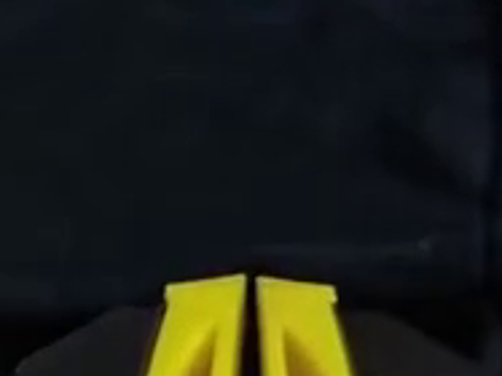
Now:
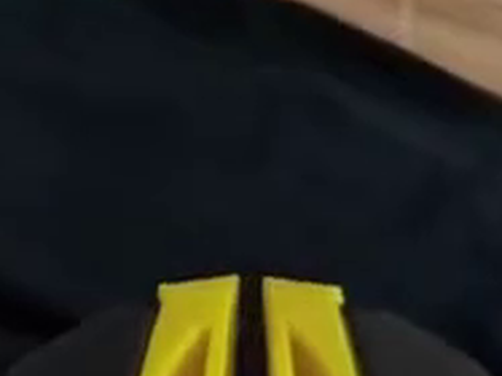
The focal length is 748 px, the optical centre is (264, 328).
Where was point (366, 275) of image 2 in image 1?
[219, 145]
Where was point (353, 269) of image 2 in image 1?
[203, 145]
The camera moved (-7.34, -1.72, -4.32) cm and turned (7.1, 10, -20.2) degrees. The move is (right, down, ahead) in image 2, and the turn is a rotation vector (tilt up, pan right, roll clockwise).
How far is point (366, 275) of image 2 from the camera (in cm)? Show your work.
Same point in image 1: (219, 145)
Lens distortion: small
Without the rotation = (219, 145) rotated by (-7.1, -10, 20.2) degrees = (141, 210)
Shift in x = 141 − 366 = -225 px
Pixels from centre = 141 − 264 = -123 px
Depth = (focal length × move right − pixels from centre × move ahead) / shift = (748 × (-7.34) − (-123) × (-4.32)) / (-225) = (-5490.32 − 531.36) / (-225) = -6021.68 / (-225) = 26.8 cm
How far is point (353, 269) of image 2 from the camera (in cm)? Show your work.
Same point in image 1: (203, 145)
Lens distortion: small
Without the rotation = (203, 145) rotated by (-7.1, -10, 20.2) degrees = (126, 204)
Shift in x = 126 − 353 = -227 px
Pixels from centre = 126 − 264 = -138 px
Depth = (focal length × move right − pixels from centre × move ahead) / shift = (748 × (-7.34) − (-138) × (-4.32)) / (-227) = (-5490.32 − 596.16) / (-227) = -6086.48 / (-227) = 26.8 cm
